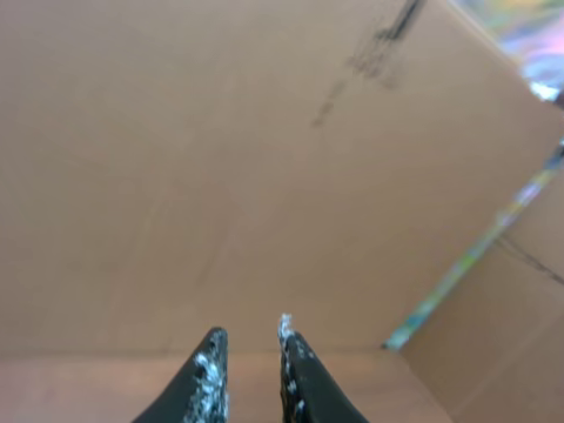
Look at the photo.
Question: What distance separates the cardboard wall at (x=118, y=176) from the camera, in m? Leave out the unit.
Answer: 0.502

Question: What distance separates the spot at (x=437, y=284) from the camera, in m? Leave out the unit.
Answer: 1.077

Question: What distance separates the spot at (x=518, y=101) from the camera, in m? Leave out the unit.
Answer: 0.793

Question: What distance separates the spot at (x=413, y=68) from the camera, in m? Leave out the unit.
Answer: 0.629

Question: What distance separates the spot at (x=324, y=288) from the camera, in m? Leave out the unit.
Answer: 0.851

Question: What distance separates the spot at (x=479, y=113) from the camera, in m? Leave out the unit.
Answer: 0.760

